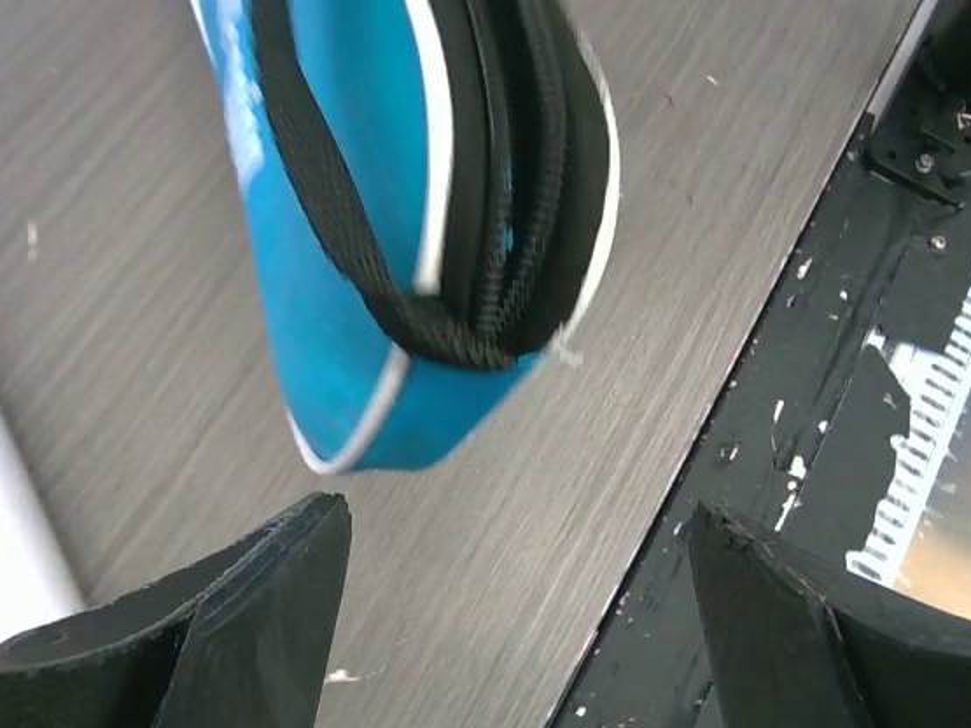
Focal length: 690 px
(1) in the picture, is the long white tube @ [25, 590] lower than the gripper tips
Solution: Yes.
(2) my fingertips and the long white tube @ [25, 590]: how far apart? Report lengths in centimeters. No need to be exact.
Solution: Around 25 centimeters, I'd say.
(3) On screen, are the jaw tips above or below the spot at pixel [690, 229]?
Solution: The jaw tips appear below the spot at pixel [690, 229] in the image.
